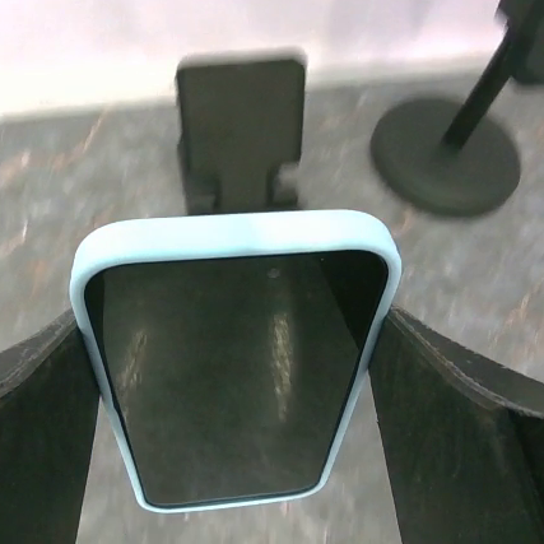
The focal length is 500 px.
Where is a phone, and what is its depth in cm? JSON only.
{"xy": [229, 326], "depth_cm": 12.0}
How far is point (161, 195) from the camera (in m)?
0.35
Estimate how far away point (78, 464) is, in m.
0.11
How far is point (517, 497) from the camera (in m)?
0.07
